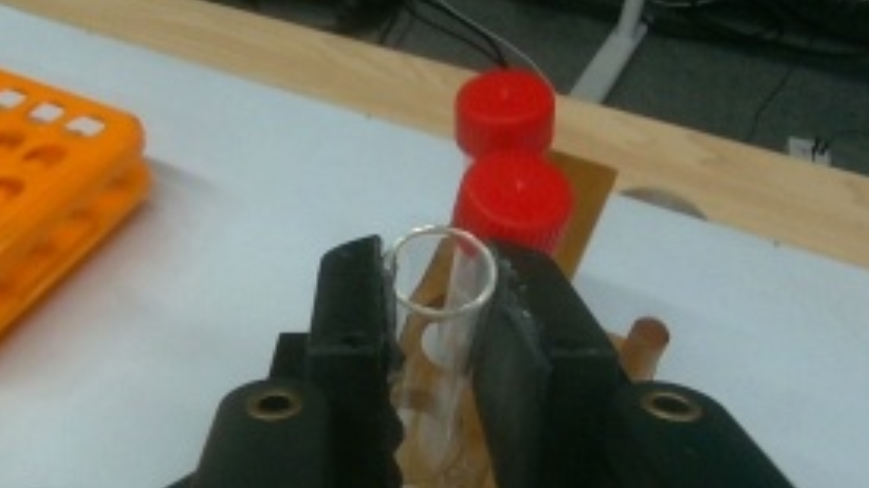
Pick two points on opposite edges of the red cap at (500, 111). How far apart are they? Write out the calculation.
Actual span ≈ 2.0 cm
Edges: (455, 116), (553, 107)
Apparent span = √((553 − 455)² + (116 − 107)²) = 98 px
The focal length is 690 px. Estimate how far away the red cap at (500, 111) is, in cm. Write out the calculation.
Depth = focal length × actual span / apparent span = 690 × 2.0 / 98 = 14.1 cm
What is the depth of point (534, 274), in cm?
9.0
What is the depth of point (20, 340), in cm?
26.6
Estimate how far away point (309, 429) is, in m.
0.07
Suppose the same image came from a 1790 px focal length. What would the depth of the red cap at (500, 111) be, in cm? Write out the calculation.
Depth = focal length × actual span / apparent span = 1790 × 2.0 / 98 = 36.5 cm
